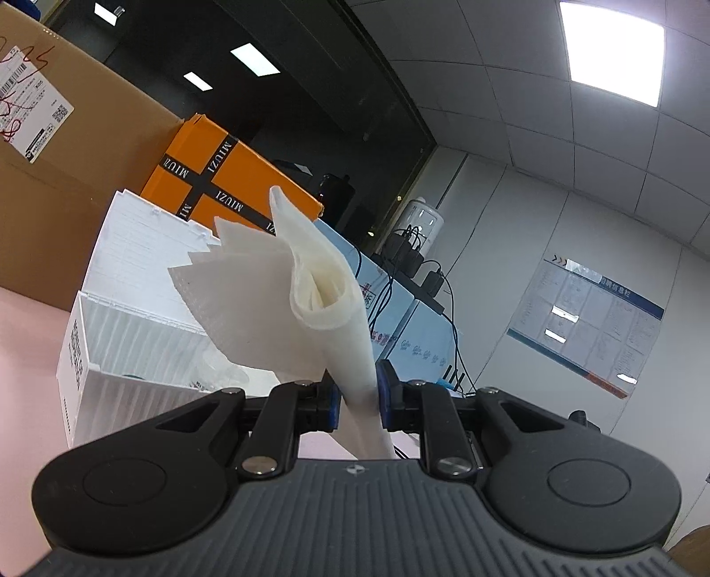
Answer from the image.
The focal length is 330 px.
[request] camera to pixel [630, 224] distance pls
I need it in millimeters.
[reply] 2086 mm
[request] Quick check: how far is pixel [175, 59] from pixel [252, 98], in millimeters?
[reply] 1095 mm
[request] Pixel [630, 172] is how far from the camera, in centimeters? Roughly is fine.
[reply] 170 cm
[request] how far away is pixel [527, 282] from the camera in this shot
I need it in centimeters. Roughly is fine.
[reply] 248 cm
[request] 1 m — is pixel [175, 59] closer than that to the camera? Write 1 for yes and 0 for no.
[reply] 0
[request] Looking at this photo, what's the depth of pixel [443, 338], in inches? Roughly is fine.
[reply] 45 in
